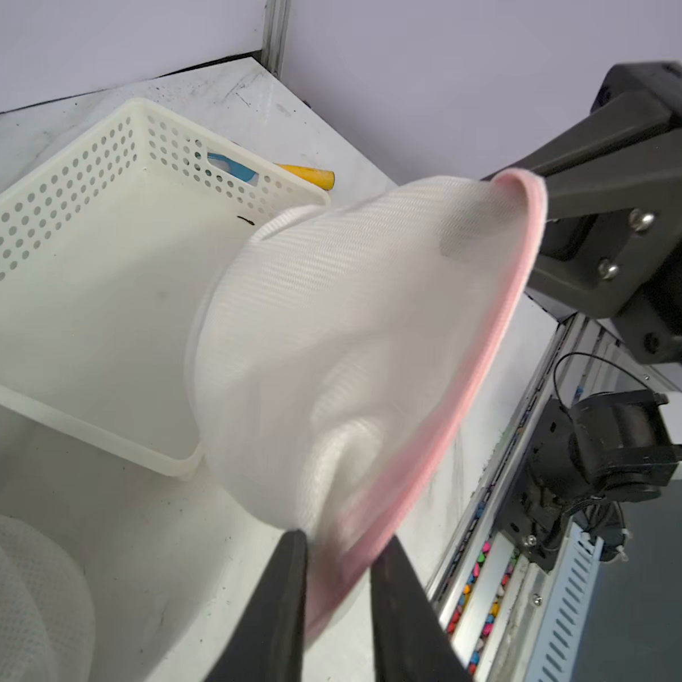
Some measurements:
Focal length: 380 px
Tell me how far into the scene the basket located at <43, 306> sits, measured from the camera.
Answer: 374 mm
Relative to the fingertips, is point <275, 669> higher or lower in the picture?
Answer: lower
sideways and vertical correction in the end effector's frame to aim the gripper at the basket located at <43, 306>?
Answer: left 292 mm and down 57 mm
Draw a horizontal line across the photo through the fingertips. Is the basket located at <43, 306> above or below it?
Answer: above
